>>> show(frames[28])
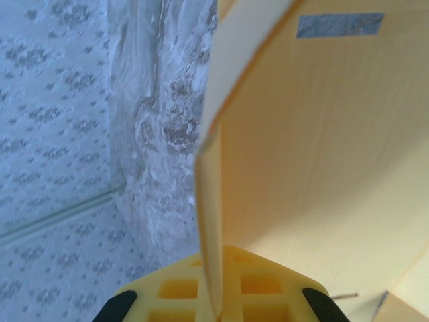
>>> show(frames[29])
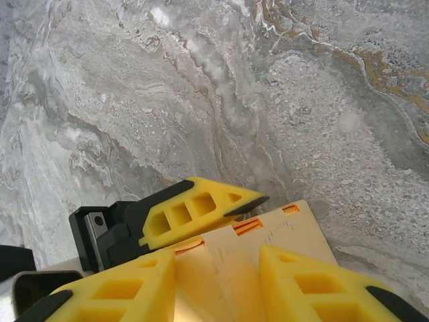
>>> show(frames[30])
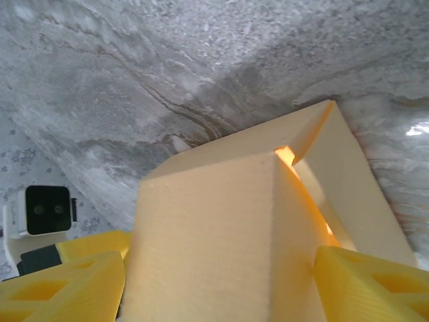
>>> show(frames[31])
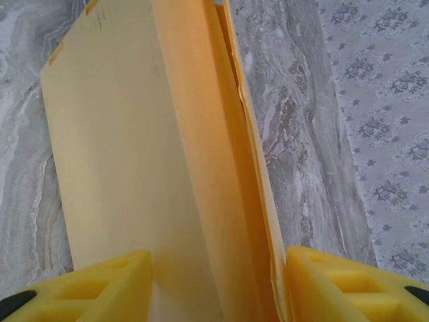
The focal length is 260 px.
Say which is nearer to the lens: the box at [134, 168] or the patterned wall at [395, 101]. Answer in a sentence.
The box at [134, 168] and the patterned wall at [395, 101] differ in depth, and the closer of them is the box.
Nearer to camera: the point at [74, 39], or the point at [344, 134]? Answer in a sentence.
Of the point at [74, 39] and the point at [344, 134], nearest the camera position is the point at [74, 39].
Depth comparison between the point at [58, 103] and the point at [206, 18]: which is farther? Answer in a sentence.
Between the point at [58, 103] and the point at [206, 18], the more distant from the lens is the point at [58, 103].
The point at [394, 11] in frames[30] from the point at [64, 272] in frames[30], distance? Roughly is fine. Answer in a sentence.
A string stretched from the point at [394, 11] in frames[30] to the point at [64, 272] in frames[30] would measure 5 inches.
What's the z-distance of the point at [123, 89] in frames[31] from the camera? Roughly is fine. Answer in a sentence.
The range from the camera to the point at [123, 89] in frames[31] is 4 inches.
